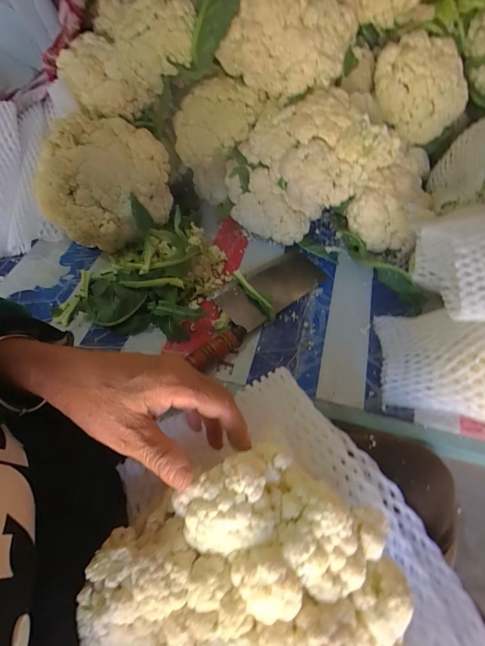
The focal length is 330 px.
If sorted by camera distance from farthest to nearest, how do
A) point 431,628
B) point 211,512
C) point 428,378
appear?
point 428,378, point 431,628, point 211,512

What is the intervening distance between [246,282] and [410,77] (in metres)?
0.427

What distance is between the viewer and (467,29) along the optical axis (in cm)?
57.1

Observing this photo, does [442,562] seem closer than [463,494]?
Yes

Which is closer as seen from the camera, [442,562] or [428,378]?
[442,562]

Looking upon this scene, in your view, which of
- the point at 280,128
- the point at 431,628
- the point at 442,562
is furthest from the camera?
the point at 280,128

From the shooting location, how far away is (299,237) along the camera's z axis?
1.807ft

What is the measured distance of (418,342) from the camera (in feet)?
1.321

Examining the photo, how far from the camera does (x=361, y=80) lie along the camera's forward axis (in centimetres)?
56.4

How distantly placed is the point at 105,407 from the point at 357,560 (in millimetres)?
173

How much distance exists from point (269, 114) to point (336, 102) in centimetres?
9.6

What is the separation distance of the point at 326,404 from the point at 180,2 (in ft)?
1.868

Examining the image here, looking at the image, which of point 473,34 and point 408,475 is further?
point 473,34

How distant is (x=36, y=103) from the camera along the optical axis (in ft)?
1.856

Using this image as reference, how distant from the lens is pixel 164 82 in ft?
1.631

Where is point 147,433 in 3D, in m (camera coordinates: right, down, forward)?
(-0.060, 0.070, 0.207)

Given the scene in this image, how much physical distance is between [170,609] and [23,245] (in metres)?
0.551

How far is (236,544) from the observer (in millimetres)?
183

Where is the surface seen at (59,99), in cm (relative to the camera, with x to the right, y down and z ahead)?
(-29.6, -36.2, 52.8)

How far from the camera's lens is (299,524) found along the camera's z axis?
0.611 ft

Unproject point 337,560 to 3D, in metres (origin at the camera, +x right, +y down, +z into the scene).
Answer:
(0.053, 0.131, 0.181)

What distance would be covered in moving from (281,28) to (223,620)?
60.6cm

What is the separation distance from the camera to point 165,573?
0.185 meters
